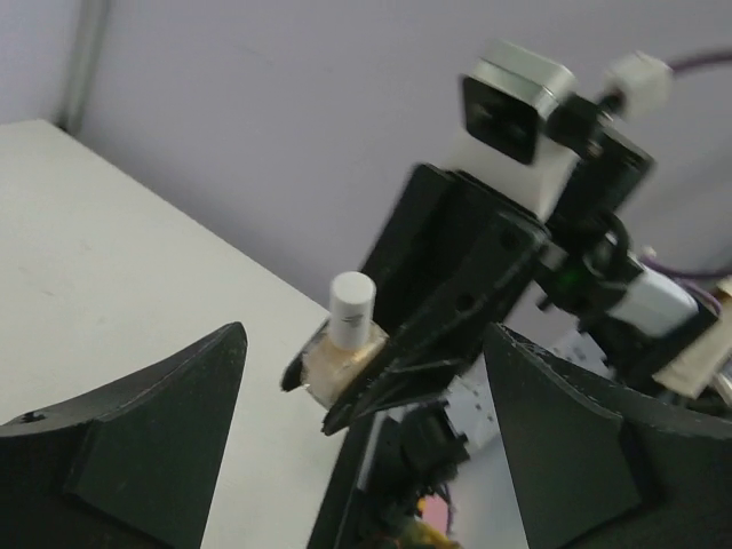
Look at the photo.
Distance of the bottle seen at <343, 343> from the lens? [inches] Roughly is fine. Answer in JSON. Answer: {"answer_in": 7}
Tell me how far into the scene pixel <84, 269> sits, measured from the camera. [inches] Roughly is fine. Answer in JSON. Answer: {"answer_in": 23}
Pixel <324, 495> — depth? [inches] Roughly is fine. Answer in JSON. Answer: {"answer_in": 21}
